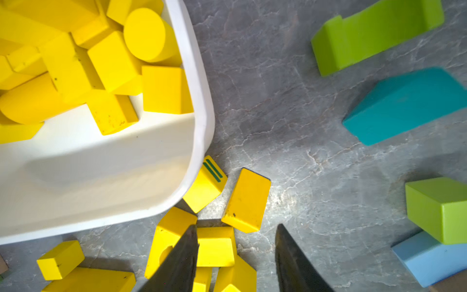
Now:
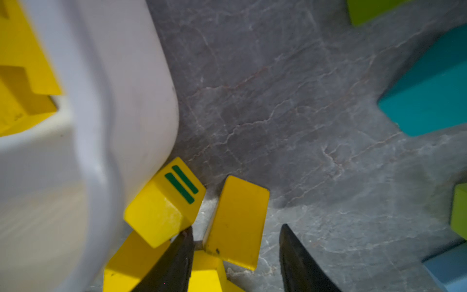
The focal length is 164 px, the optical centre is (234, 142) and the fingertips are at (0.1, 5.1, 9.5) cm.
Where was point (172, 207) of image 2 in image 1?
[208, 183]
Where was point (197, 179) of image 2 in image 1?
[221, 170]
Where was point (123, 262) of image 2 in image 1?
[169, 222]
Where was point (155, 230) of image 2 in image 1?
[196, 199]
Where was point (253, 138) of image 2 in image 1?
[260, 142]
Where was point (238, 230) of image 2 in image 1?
[248, 203]
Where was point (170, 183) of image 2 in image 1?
[206, 168]
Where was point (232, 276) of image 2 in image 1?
[241, 252]
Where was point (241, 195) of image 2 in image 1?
[251, 182]
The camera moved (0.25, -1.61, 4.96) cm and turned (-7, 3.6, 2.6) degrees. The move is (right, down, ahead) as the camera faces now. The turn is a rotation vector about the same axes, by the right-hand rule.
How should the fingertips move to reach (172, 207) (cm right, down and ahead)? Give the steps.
In image 1: (208, 183)
Lens distortion: small
Corrected for the turn = (208, 183) rotated by (7, -3.6, -2.6) degrees = (199, 164)
Shift in y = 164 − 207 = -43 px
Pixels from centre = 164 − 142 = 22 px
Depth = (focal length × move down − pixels from centre × move ahead) ÷ shift = (164 × (-1.61) − 22 × 4.96) ÷ (-43) = (-264.04 − 109.12) ÷ (-43) = -373.16 ÷ (-43) = 8.7 cm
Right of the camera ≈ -3.3 cm
Down from the camera ≈ 3.2 cm
Offset = (right, down, depth) − fingertips = (-3.3, 3.2, 8.7) − (0.1, 5.1, 9.5) = (-3.4, -1.9, -0.8) cm
Would the fingertips close on that exact spot? no
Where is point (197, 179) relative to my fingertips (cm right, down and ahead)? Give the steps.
In image 1: (221, 170)
Lens distortion: small
Corrected for the turn = (221, 170) rotated by (7, -3.6, -2.6) degrees = (212, 151)
Shift in y = 151 − 179 = -28 px
Pixels from centre = 151 − 142 = 9 px
Depth = (focal length × move down − pixels from centre × move ahead) ÷ shift = (164 × (-1.61) − 9 × 4.96) ÷ (-28) = (-264.04 − 44.64) ÷ (-28) = -308.68 ÷ (-28) = 11.0 cm
Right of the camera ≈ -2.4 cm
Down from the camera ≈ 2.3 cm
Offset = (right, down, depth) − fingertips = (-2.4, 2.3, 11.0) − (0.1, 5.1, 9.5) = (-2.5, -2.8, 1.5) cm
Would the fingertips close on that exact spot? no
